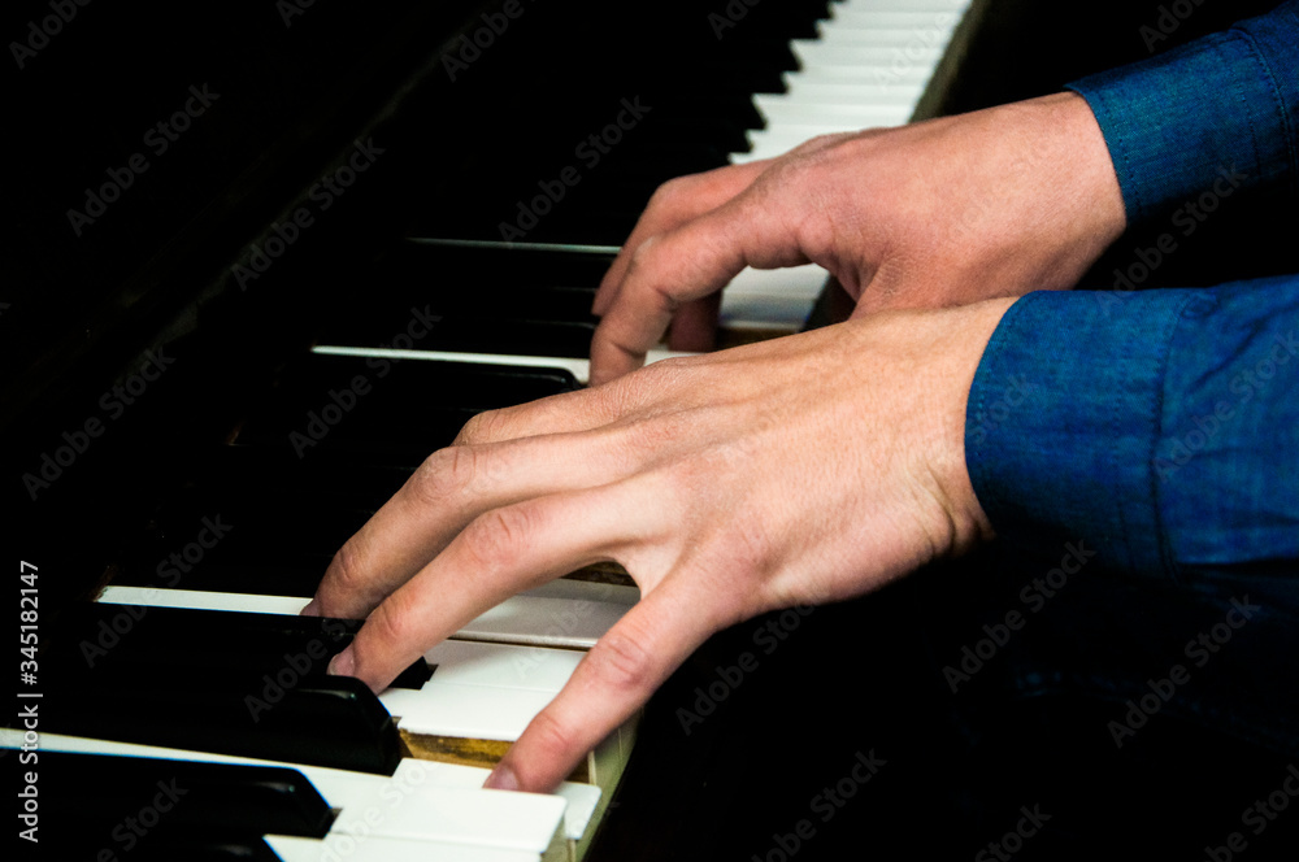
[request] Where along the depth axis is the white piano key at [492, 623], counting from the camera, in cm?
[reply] 46.1 centimetres
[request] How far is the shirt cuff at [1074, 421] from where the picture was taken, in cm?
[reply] 43.5 centimetres
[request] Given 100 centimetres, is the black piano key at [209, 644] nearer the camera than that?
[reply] Yep
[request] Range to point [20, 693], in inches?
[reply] 17.2 inches
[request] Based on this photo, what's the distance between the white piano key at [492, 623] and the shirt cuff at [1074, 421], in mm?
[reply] 161 millimetres
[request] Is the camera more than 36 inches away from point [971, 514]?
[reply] Nope
